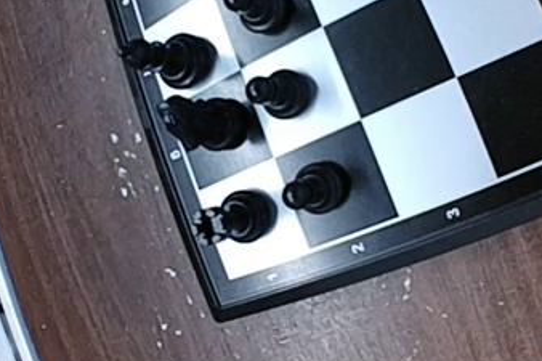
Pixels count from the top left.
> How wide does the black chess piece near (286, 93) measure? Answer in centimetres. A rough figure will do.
The real-world width of the black chess piece near (286, 93) is close to 2 centimeters.
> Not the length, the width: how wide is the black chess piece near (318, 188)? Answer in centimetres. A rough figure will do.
The black chess piece near (318, 188) has a width of 2 centimeters.
